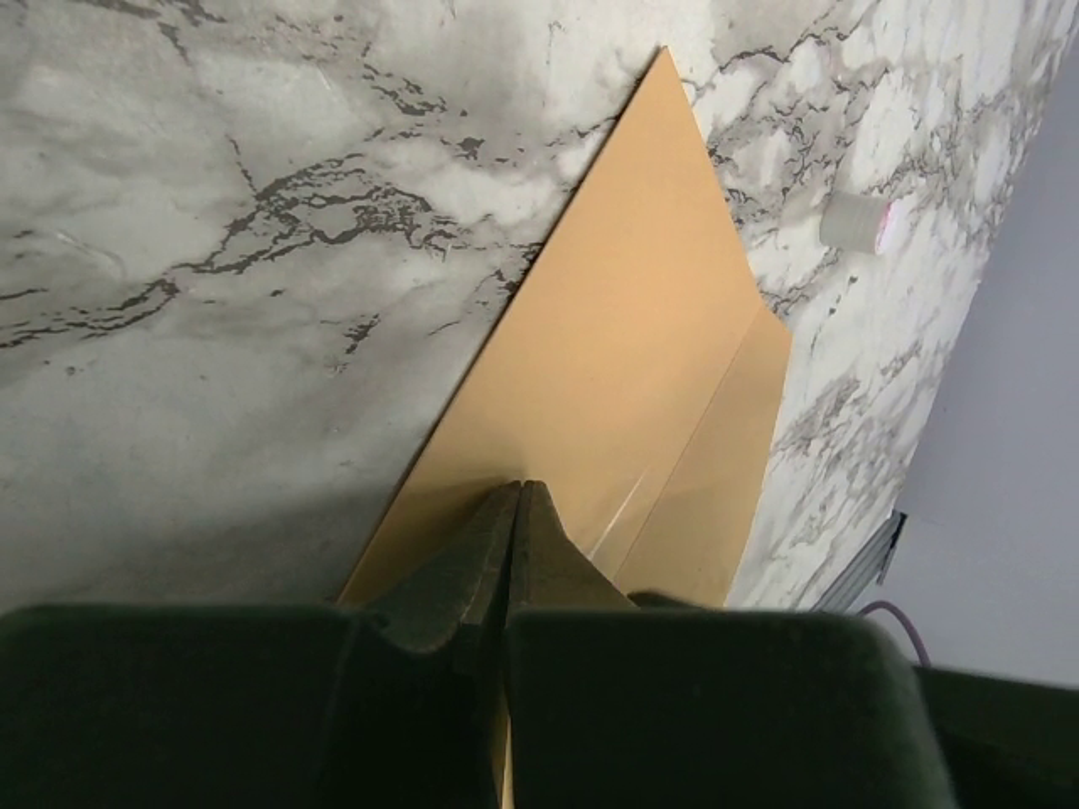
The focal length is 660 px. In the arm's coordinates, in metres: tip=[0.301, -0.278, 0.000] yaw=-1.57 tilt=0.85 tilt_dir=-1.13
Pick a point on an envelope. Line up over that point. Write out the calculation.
Envelope: pixel (624, 386)
Where the gripper would land: (503, 489)
Error right in the picture ≈ 0.044 m
Error up in the picture ≈ 0.009 m
Picture right, in the arm's axes = (cos(yaw), sin(yaw)) = (cos(-1.57), sin(-1.57)) = (0.001, -1.000)
Picture up, in the arm's axes = (-sin(yaw), cos(yaw)) = (1.000, 0.001)
Move = error right · picture right + error up · picture up = 0.044 · (0.001, -1.000) + 0.009 · (1.000, 0.001) = (0.009, -0.044) m
Goal = tip + move = (0.301, -0.278) + (0.009, -0.044) = (0.310, -0.322) m
Distance to move = √(0.009² + (-0.044)²) = 0.045 m
Lined up before the move (within 0.02 m)? 0.045 ≥ 0.02, so no
